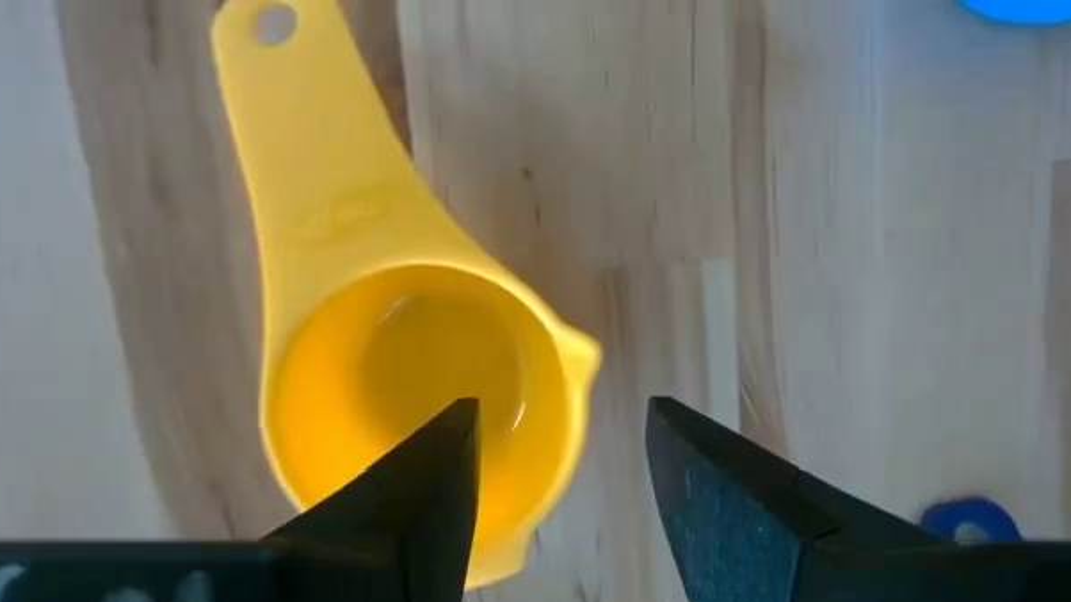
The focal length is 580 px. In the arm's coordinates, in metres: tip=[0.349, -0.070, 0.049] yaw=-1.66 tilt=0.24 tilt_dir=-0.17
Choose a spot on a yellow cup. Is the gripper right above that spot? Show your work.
Yellow cup: pixel (411, 401)
Going straight down, the gripper lands at: (561, 400)
Error right in the picture ≈ -0.040 m
Error up in the picture ≈ -0.009 m
Picture right, in the arm's axes = (cos(yaw), sin(yaw)) = (cos(-1.66), sin(-1.66)) = (-0.089, -0.996)
Picture up, in the arm's axes = (-sin(yaw), cos(yaw)) = (0.996, -0.089)
Move = error right × picture right + error up × picture up = -0.040 × (-0.089, -0.996) + (-0.009) × (0.996, -0.089) = (-0.005, 0.041) m
Target = tip + move = (0.349, -0.070) + (-0.005, 0.041) = (0.344, -0.029) m
Distance to move = √((-0.005)² + 0.041²) = 0.041 m
Lined up (within 0.02 m)? 0.041 ≥ 0.02, so no
